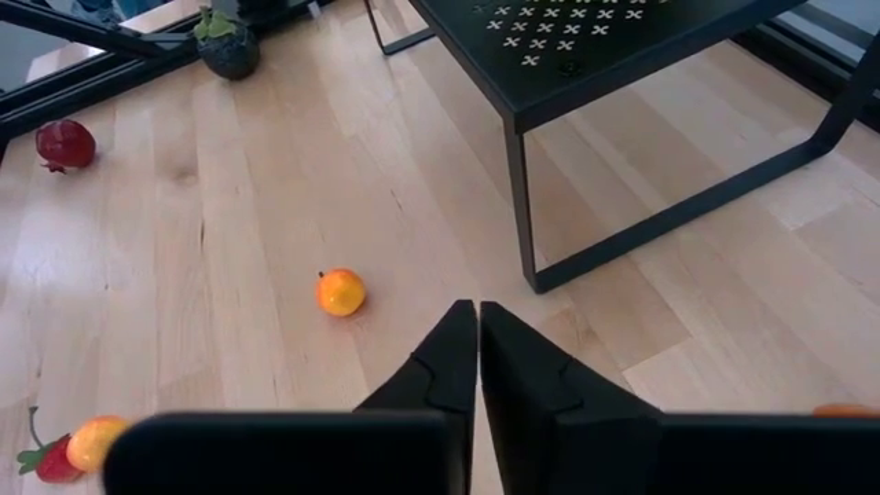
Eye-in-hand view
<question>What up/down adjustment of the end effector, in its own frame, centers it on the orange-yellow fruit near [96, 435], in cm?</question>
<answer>down 15 centimeters</answer>
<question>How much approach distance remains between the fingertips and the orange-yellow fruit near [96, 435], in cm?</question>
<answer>12 centimeters</answer>
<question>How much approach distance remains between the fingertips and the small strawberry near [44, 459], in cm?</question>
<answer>12 centimeters</answer>
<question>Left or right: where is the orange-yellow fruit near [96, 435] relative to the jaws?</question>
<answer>left</answer>
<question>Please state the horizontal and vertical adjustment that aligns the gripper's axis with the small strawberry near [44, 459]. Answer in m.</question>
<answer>left 0.26 meters, then down 0.17 meters</answer>
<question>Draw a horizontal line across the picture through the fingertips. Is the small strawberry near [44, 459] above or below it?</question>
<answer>below</answer>
